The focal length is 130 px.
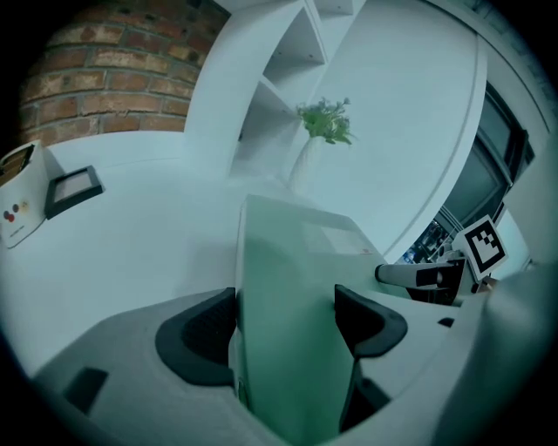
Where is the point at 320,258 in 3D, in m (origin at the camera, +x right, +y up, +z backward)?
(0.035, -0.034, -0.120)

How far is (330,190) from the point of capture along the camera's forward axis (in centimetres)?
67.5

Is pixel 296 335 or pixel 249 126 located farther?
pixel 249 126

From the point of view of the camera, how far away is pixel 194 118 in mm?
262

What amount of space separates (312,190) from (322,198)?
68mm

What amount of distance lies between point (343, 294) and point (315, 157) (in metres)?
0.41

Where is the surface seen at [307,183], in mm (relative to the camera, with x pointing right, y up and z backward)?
(83, 139, -449)

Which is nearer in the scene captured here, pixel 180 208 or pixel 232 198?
pixel 180 208

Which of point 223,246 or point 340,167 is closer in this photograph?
point 223,246

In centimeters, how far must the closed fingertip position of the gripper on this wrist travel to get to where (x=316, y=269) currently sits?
2.4

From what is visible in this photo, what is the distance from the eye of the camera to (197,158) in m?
0.30

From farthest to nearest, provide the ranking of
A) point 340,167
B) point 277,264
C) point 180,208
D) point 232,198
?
point 340,167 > point 232,198 > point 180,208 > point 277,264

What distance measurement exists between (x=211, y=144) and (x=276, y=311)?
0.36 meters

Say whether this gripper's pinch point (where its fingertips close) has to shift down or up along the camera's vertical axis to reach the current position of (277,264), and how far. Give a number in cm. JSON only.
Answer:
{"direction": "up", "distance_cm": 1.9}

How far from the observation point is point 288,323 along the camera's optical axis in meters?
0.07

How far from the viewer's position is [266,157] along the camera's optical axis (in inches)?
19.82

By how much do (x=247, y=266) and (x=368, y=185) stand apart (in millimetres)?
726

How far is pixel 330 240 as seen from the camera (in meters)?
0.14

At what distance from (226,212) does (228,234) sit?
0.06m

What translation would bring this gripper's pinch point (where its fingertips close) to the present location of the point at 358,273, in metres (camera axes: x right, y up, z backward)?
(0.069, 0.001, -0.010)

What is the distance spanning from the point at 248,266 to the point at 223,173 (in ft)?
0.86

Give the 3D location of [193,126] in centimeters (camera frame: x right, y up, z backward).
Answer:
(-24.9, 26.5, -27.3)

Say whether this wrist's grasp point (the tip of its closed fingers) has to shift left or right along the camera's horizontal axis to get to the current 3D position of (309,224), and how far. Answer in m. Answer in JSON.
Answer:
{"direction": "right", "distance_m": 0.021}

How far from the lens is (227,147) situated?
0.829ft

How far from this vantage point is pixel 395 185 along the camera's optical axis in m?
0.56

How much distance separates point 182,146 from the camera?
31.5 centimetres

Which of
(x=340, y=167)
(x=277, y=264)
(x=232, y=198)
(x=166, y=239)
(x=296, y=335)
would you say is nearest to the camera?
(x=296, y=335)
